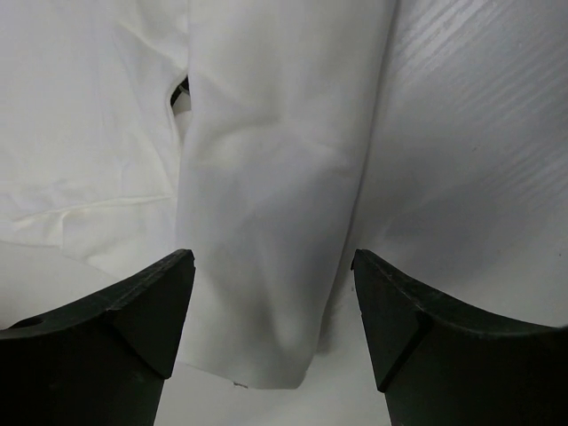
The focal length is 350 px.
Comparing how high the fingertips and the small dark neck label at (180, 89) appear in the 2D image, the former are lower.
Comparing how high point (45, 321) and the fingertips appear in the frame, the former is lower.
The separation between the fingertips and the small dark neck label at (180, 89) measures 11cm.
